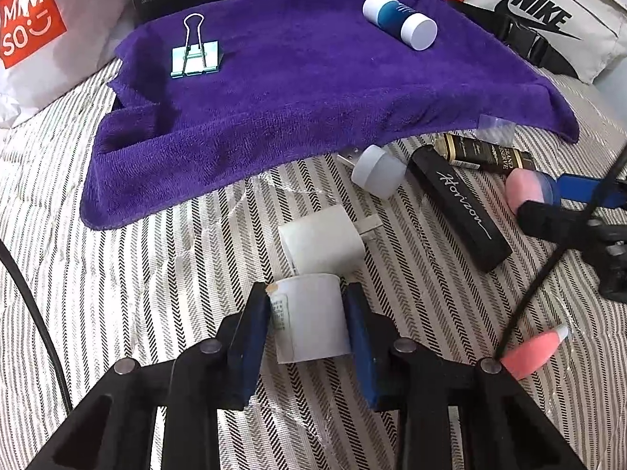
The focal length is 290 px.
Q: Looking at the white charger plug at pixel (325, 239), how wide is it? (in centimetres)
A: 2.8 cm
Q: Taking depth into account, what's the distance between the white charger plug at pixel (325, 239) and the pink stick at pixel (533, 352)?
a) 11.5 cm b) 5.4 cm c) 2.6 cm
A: a
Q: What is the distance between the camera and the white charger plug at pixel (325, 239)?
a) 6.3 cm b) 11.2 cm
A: b
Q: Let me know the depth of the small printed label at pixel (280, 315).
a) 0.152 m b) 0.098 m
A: b
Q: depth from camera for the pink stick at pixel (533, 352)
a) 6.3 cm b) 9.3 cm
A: b
